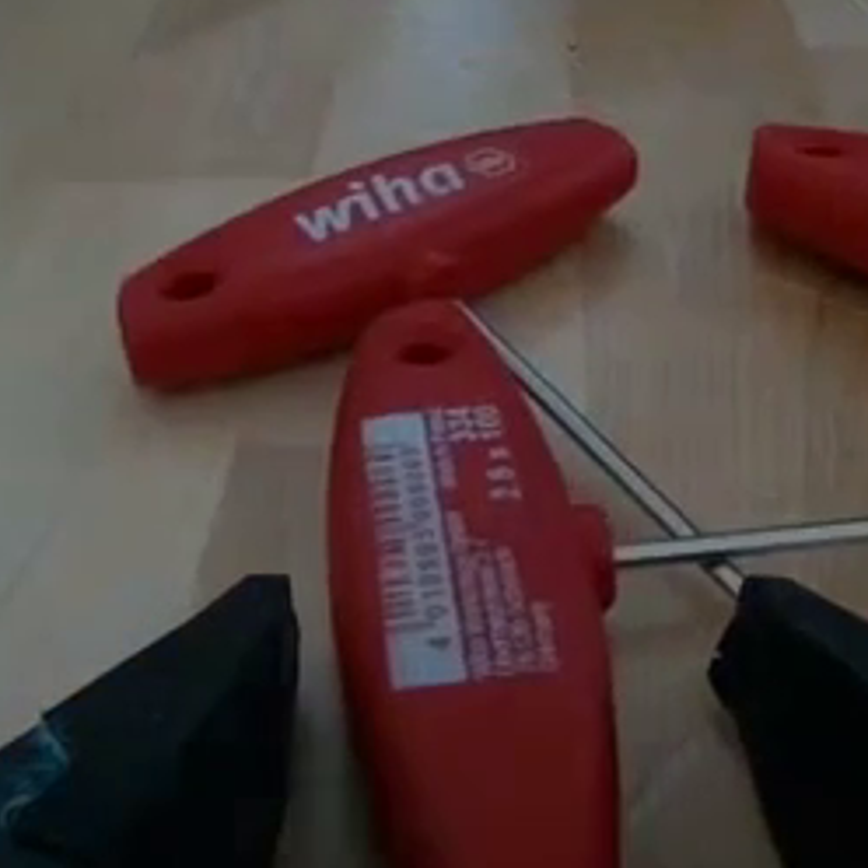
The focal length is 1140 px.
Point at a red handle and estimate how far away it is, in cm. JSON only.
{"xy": [467, 561], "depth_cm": 10.4}
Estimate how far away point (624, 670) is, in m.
0.112
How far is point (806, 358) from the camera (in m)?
0.145
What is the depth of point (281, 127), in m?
0.198
